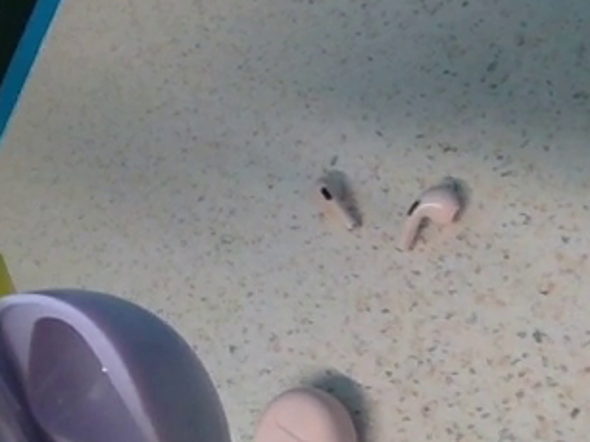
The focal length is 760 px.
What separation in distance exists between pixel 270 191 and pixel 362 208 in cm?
6.3

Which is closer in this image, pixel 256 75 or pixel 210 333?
pixel 210 333

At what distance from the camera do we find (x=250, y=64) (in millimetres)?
438

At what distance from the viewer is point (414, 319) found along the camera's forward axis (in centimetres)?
30.9

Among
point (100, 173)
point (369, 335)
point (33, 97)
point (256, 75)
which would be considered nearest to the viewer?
point (369, 335)

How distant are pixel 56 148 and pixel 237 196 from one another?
227 mm

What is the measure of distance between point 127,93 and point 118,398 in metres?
0.47

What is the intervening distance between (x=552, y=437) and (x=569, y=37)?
0.505 feet

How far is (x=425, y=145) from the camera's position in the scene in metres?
0.34

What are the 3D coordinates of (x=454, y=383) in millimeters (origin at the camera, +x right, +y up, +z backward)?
(60, -61, -287)

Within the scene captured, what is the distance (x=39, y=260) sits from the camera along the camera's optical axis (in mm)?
533

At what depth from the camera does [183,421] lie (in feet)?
0.26

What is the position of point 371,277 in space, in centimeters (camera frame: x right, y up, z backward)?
(3.3, -2.5, -33.0)

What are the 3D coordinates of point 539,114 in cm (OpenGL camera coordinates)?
(9.5, 4.2, -30.2)

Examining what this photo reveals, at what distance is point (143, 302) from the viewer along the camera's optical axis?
17.07 inches

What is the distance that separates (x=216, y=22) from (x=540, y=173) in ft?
0.84

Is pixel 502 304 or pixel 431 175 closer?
pixel 502 304

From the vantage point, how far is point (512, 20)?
325 millimetres

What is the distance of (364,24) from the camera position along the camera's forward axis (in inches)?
15.18

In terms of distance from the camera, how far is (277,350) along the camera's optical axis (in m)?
0.35

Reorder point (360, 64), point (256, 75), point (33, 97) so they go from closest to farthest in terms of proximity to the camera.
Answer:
point (360, 64)
point (256, 75)
point (33, 97)

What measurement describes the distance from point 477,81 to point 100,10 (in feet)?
1.22

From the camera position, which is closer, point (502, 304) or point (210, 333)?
point (502, 304)
